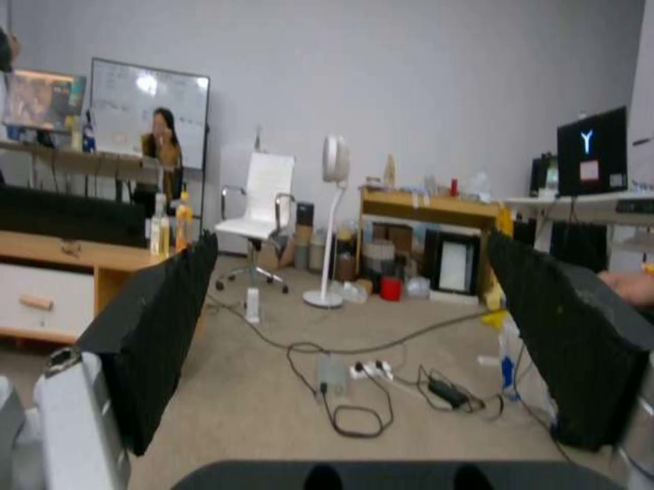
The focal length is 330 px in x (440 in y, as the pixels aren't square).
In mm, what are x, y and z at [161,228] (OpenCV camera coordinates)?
(-720, -50, 1403)

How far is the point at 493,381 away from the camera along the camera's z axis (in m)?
1.743

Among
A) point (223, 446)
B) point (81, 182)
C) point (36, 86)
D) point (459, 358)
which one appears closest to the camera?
point (223, 446)

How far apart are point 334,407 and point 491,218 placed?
2760mm

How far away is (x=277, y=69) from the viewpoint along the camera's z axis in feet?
14.015

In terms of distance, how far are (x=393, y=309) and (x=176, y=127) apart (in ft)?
10.468

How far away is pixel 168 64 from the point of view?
424.2 cm

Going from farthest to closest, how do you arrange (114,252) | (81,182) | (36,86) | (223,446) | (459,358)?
(81,182) > (36,86) > (459,358) > (114,252) > (223,446)

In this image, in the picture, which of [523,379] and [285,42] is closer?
[523,379]

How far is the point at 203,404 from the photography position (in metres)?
1.259

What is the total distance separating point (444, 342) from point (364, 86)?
2.939 metres

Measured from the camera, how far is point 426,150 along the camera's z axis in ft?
14.224

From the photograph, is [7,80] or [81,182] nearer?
[7,80]

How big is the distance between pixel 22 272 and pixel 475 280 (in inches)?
133.65

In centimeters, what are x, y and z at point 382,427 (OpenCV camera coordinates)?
(19.6, 52.1, 124.6)

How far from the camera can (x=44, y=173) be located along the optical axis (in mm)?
3096

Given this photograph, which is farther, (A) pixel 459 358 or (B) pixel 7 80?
(B) pixel 7 80

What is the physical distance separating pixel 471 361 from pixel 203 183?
3.503 meters

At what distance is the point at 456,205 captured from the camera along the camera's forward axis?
11.085ft

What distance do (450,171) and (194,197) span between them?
3.317 meters

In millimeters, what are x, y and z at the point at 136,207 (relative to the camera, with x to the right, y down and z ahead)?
(-875, -124, 1480)

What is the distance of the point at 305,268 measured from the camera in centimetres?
377.3

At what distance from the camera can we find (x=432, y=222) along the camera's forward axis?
3.881 meters
